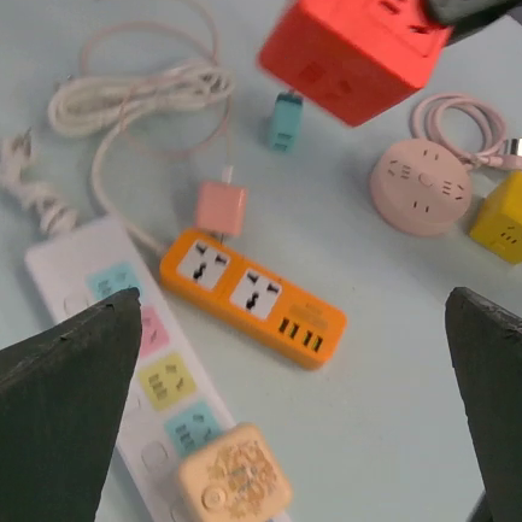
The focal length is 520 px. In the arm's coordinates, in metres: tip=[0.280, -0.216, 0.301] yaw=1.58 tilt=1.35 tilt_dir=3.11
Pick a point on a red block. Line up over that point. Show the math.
Red block: at (356, 42)
Going straight down, the gripper lands at: (221, 420)
Error right in the picture ≈ 0.023 m
Error up in the picture ≈ 0.101 m
Picture right, in the arm's axes = (cos(yaw), sin(yaw)) = (cos(1.58), sin(1.58)) = (-0.009, 1.000)
Picture up, in the arm's axes = (-sin(yaw), cos(yaw)) = (-1.000, -0.009)
Move = error right · picture right + error up · picture up = 0.023 · (-0.009, 1.000) + 0.101 · (-1.000, -0.009) = (-0.101, 0.022) m
New position = tip + move = (0.280, -0.216) + (-0.101, 0.022) = (0.179, -0.194) m
Distance to move = √((-0.101)² + 0.022²) = 0.103 m
Lined up before moving (within 0.02 m)? 0.103 ≥ 0.02, so no
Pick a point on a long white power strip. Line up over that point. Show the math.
Long white power strip: at (86, 263)
Going straight down, the gripper lands at: (221, 420)
Error right in the picture ≈ -0.114 m
Error up in the picture ≈ 0.113 m
Picture right, in the arm's axes = (cos(yaw), sin(yaw)) = (cos(1.58), sin(1.58)) = (-0.009, 1.000)
Picture up, in the arm's axes = (-sin(yaw), cos(yaw)) = (-1.000, -0.009)
Move = error right · picture right + error up · picture up = -0.114 · (-0.009, 1.000) + 0.113 · (-1.000, -0.009) = (-0.112, -0.115) m
New position = tip + move = (0.280, -0.216) + (-0.112, -0.115) = (0.168, -0.331) m
Distance to move = √((-0.112)² + (-0.115)²) = 0.161 m
Lined up before moving (within 0.02 m)? 0.161 ≥ 0.02, so no
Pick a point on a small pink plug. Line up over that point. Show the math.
Small pink plug: at (221, 197)
Going straight down, the gripper lands at: (221, 420)
Error right in the picture ≈ -0.013 m
Error up in the picture ≈ 0.181 m
Picture right, in the arm's axes = (cos(yaw), sin(yaw)) = (cos(1.58), sin(1.58)) = (-0.009, 1.000)
Picture up, in the arm's axes = (-sin(yaw), cos(yaw)) = (-1.000, -0.009)
Move = error right · picture right + error up · picture up = -0.013 · (-0.009, 1.000) + 0.181 · (-1.000, -0.009) = (-0.181, -0.015) m
New position = tip + move = (0.280, -0.216) + (-0.181, -0.015) = (0.099, -0.231) m
Distance to move = √((-0.181)² + (-0.015)²) = 0.182 m
Lined up before moving (within 0.02 m)? 0.182 ≥ 0.02, so no
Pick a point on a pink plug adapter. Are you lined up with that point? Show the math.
Pink plug adapter: at (420, 181)
Going straight down, the gripper lands at: (221, 420)
Error right in the picture ≈ 0.182 m
Error up in the picture ≈ 0.232 m
Picture right, in the arm's axes = (cos(yaw), sin(yaw)) = (cos(1.58), sin(1.58)) = (-0.009, 1.000)
Picture up, in the arm's axes = (-sin(yaw), cos(yaw)) = (-1.000, -0.009)
Move = error right · picture right + error up · picture up = 0.182 · (-0.009, 1.000) + 0.232 · (-1.000, -0.009) = (-0.234, 0.180) m
New position = tip + move = (0.280, -0.216) + (-0.234, 0.180) = (0.046, -0.036) m
Distance to move = √((-0.234)² + 0.180²) = 0.295 m
Lined up (within 0.02 m)? 0.295 ≥ 0.02, so no
